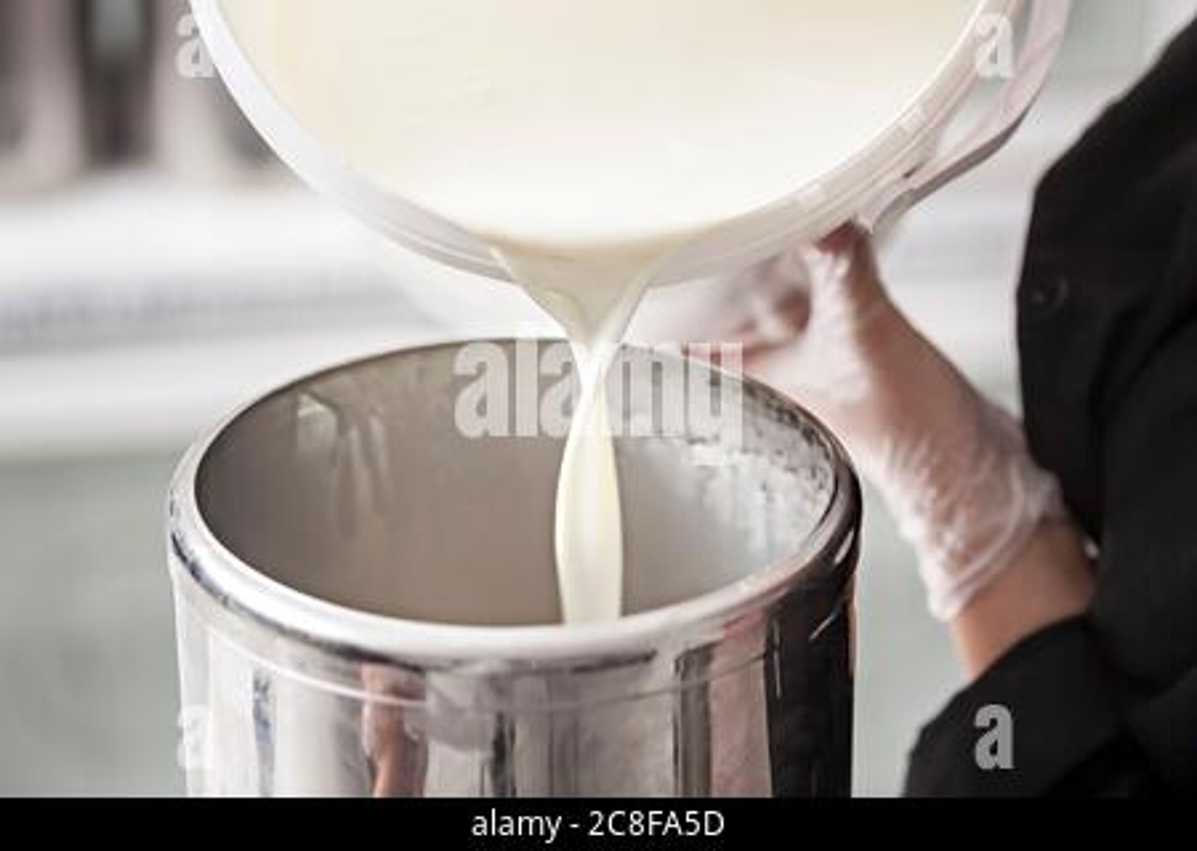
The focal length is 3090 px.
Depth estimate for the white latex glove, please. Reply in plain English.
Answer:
Around 1.37 m.
